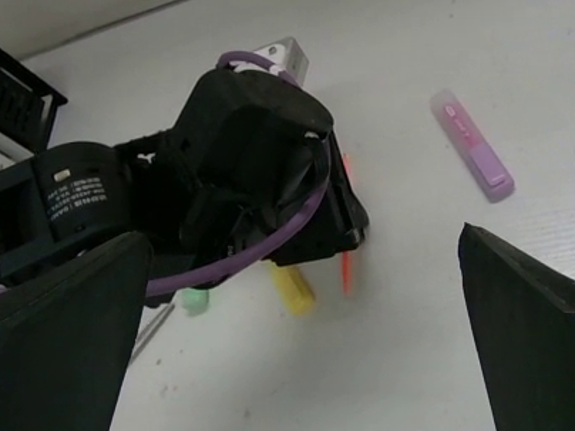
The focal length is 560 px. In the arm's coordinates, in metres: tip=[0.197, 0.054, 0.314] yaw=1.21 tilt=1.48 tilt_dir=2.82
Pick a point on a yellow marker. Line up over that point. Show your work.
Yellow marker: at (293, 286)
Spot straight below the gripper: (501, 424)
Gap right in the image: about -0.147 m
Gap up in the image: about 0.118 m
Image right, in the arm's axes = (cos(yaw), sin(yaw)) = (cos(1.21), sin(1.21)) = (0.353, 0.936)
Image up, in the arm's axes = (-sin(yaw), cos(yaw)) = (-0.936, 0.353)
Move = gap right * image right + gap up * image up = -0.147 * (0.353, 0.936) + 0.118 * (-0.936, 0.353) = (-0.162, -0.096) m
Goal = tip + move = (0.197, 0.054) + (-0.162, -0.096) = (0.035, -0.042) m
Distance to move = sqrt((-0.162)^2 + (-0.096)^2) = 0.188 m
Lined up before the move (within 0.02 m)? 0.188 >= 0.02, so no
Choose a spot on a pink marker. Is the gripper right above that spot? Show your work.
Pink marker: at (477, 151)
Spot straight below the gripper: (501, 424)
Gap right in the image: about 0.021 m, ignoring height (the point only appears left of the landing spot because of the viewpoint)
Gap up in the image: about 0.204 m
Image right, in the arm's axes = (cos(yaw), sin(yaw)) = (cos(1.21), sin(1.21)) = (0.353, 0.936)
Image up, in the arm's axes = (-sin(yaw), cos(yaw)) = (-0.936, 0.353)
Move = gap right * image right + gap up * image up = 0.021 * (0.353, 0.936) + 0.204 * (-0.936, 0.353) = (-0.184, 0.092) m
Goal = tip + move = (0.197, 0.054) + (-0.184, 0.092) = (0.013, 0.146) m
Distance to move = sqrt((-0.184)^2 + 0.092^2) = 0.206 m
Lined up (within 0.02 m)? 0.206 >= 0.02, so no
